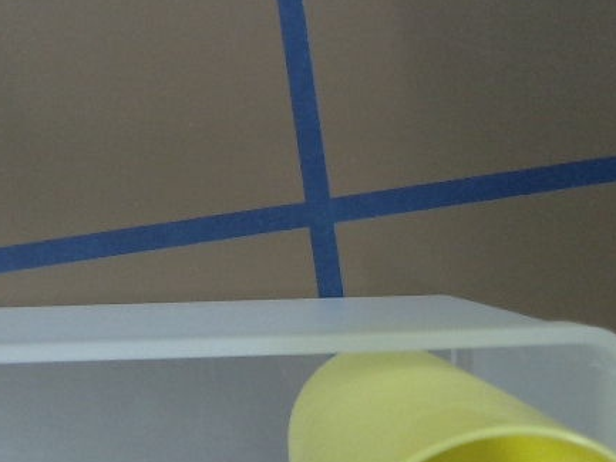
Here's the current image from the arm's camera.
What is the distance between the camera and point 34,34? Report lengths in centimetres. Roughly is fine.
25 centimetres.

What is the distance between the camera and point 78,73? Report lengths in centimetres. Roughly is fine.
25 centimetres.

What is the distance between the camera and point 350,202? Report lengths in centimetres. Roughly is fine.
26 centimetres.

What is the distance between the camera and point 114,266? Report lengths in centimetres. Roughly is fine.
26 centimetres.

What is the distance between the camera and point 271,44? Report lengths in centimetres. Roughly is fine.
26 centimetres.

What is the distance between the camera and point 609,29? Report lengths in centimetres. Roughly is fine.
27 centimetres.

